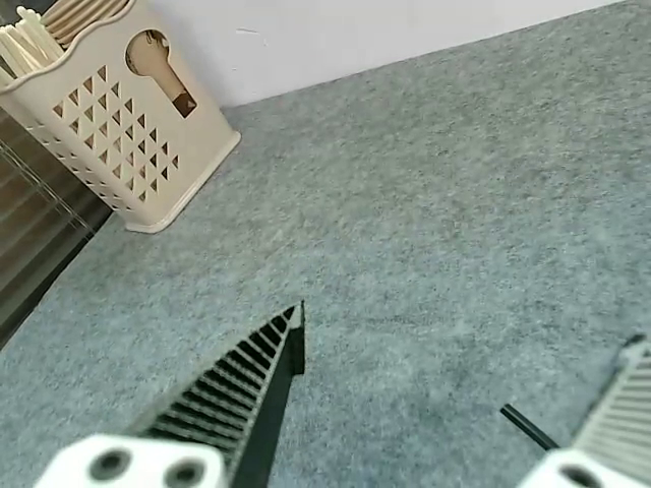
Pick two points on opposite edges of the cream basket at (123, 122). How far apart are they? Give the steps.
Real size: about 13.6 cm
Opposite edges: (69, 168), (195, 78)
Size in the image = sqrt((195 - 69)^2 + (168 - 78)^2) = 155 px
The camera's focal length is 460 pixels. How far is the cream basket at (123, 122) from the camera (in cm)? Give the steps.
Depth = focal length * real size / size in the image = 460 * 13.6 / 155 = 40.4 cm
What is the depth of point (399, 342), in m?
0.222
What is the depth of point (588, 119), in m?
0.270
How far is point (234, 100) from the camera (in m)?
0.541
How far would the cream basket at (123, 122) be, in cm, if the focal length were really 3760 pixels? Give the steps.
Depth = focal length * real size / size in the image = 3760 * 13.6 / 155 = 329.9 cm
